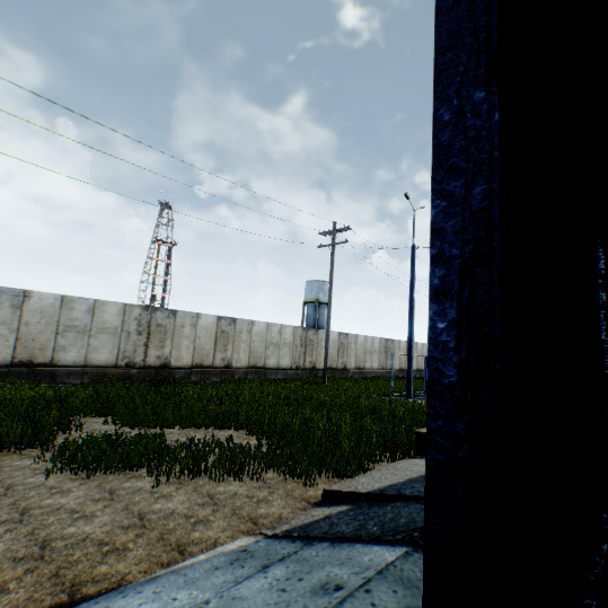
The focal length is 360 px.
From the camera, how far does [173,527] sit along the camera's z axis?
4519mm

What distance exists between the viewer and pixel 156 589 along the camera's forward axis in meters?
3.17

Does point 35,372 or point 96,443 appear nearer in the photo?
point 96,443

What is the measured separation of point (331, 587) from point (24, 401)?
36.7 ft

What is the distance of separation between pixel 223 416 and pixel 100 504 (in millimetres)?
5139

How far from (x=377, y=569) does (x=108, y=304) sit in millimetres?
16781

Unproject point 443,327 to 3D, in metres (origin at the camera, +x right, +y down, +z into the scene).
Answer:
(0.44, 0.07, 1.12)

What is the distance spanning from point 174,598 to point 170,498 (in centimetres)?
267

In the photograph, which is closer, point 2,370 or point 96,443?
point 96,443

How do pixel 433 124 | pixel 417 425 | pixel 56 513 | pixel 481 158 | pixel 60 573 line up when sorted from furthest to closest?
pixel 417 425, pixel 56 513, pixel 60 573, pixel 433 124, pixel 481 158

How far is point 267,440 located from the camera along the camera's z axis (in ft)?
29.1

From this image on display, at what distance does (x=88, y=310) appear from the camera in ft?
52.5

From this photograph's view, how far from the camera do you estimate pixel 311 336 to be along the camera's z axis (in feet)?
85.6

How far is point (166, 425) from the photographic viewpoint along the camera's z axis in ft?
30.7

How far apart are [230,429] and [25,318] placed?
1039 cm

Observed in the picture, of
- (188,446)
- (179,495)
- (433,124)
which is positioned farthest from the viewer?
(188,446)

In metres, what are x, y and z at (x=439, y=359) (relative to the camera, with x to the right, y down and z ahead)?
(0.43, 0.17, 1.11)

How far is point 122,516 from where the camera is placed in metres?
4.74

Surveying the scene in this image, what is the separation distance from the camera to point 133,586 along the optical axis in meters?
3.37

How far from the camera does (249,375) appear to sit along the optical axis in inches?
866

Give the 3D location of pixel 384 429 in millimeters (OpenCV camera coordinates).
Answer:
(2181, 3356, 9678)

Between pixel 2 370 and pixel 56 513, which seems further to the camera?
pixel 2 370

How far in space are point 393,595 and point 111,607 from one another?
87.2 inches
